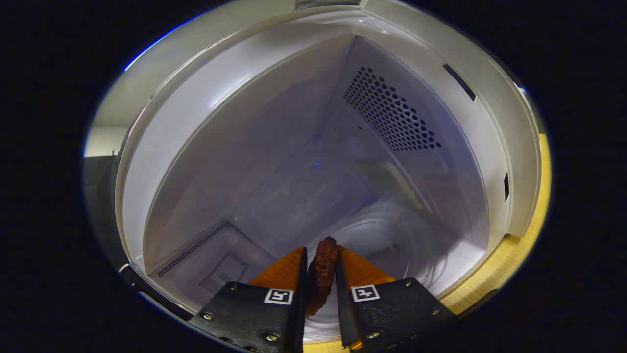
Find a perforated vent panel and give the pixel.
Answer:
[390,110]

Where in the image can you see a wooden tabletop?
(515, 255)

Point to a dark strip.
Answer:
[100,206]

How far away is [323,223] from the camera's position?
0.283 meters

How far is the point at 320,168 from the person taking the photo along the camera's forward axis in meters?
0.260

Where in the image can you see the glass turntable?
(392, 235)

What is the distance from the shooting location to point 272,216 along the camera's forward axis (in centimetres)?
27.1

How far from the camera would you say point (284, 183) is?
26.0 centimetres

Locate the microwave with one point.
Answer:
(303, 161)

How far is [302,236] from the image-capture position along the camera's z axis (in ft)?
0.931

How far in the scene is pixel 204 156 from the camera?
74 millimetres

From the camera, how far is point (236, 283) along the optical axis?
0.062 meters

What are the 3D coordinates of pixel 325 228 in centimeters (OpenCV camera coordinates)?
(1.3, 9.7, 28.5)

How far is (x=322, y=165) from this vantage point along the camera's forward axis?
25.9cm

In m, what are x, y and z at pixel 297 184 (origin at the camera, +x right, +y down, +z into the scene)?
(-0.035, 0.002, 0.262)
